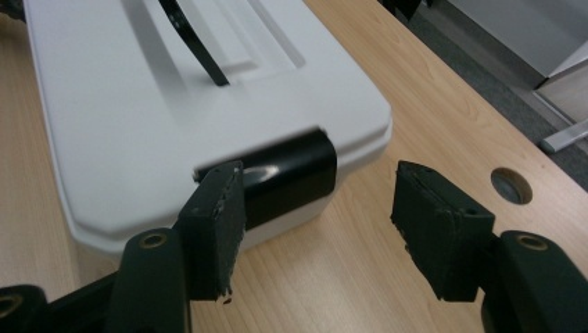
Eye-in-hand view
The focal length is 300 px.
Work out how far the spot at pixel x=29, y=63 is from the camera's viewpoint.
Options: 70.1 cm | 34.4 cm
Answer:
34.4 cm
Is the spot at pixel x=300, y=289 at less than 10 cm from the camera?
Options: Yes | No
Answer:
No
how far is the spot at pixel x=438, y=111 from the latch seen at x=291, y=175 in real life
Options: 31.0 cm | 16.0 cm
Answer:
31.0 cm
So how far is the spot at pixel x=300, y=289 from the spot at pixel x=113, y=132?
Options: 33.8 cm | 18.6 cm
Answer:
18.6 cm
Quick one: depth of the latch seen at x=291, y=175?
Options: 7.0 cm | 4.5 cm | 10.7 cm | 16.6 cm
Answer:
16.6 cm
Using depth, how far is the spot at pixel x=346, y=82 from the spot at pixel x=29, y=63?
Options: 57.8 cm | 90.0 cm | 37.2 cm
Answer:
37.2 cm
